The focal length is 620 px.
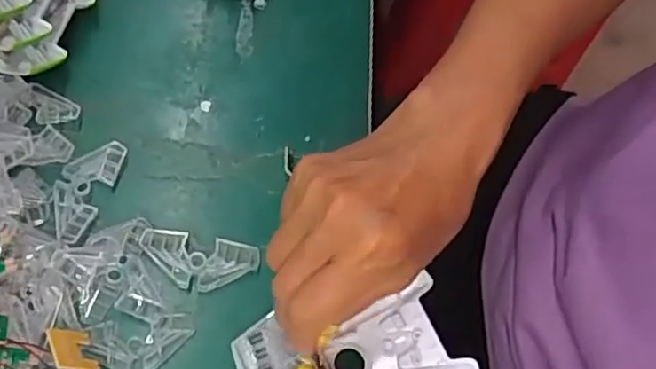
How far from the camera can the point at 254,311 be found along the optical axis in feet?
1.137

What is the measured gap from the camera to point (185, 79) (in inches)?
15.58

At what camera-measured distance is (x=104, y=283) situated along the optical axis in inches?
13.09

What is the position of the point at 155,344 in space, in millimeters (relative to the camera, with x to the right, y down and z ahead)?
(-95, 88, 327)

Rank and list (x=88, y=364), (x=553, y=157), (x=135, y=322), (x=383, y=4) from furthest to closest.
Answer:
(x=383, y=4)
(x=553, y=157)
(x=135, y=322)
(x=88, y=364)

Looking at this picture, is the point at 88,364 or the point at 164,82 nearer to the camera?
the point at 88,364

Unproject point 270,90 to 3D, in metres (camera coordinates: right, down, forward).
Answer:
(-0.040, -0.061, 0.405)

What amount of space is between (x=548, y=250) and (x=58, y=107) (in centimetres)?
32.3

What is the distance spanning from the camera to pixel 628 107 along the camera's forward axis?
43.7 cm

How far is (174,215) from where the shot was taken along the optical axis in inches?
14.21

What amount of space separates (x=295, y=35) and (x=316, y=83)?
3.9 cm

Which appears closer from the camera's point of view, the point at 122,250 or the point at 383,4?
the point at 122,250

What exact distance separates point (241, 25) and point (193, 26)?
0.033 meters

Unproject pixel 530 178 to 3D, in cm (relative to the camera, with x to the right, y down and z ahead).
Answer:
(13.6, -0.4, 47.0)

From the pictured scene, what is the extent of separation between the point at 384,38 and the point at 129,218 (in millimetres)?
608

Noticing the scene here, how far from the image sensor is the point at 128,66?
0.396 m

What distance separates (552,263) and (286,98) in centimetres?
19.5

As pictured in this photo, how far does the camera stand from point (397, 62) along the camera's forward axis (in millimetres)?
909

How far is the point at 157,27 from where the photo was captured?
1.356 feet

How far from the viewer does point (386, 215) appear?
0.276m

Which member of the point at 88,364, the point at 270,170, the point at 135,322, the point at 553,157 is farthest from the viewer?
the point at 553,157

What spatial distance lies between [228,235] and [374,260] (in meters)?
0.120
